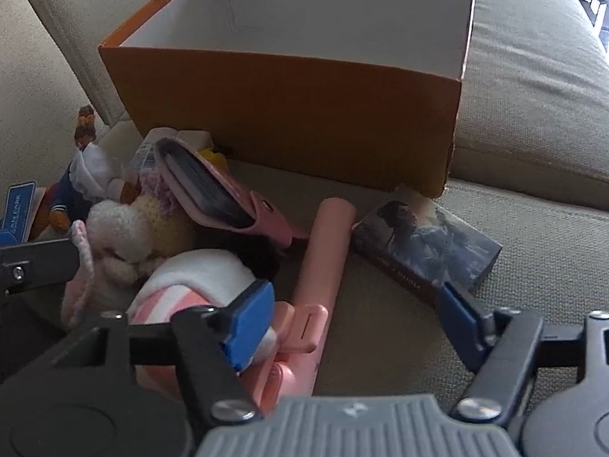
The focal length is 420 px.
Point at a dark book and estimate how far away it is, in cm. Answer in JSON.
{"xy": [420, 249], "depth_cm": 25.7}
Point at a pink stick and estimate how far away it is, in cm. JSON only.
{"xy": [328, 253], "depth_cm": 25.2}
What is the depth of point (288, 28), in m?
0.486
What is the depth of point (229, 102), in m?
0.305
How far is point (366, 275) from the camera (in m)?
0.281
